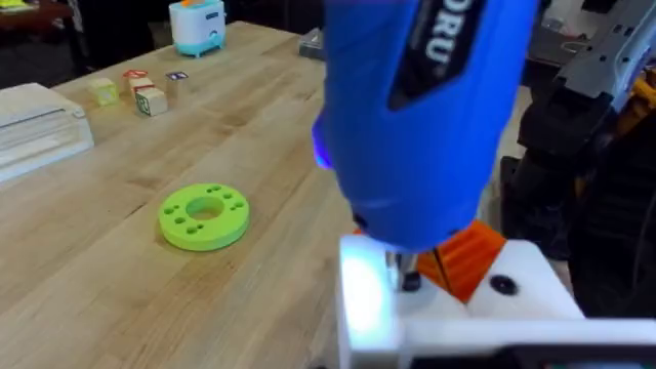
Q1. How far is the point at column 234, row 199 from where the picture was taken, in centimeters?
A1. 40.1 centimeters

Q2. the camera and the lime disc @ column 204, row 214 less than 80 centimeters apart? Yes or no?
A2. yes

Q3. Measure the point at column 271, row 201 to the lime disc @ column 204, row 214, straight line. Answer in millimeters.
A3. 77 millimeters

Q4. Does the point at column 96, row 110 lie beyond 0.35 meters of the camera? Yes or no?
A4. yes

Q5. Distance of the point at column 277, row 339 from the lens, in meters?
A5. 0.300 meters

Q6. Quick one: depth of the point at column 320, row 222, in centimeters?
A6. 41.6 centimeters

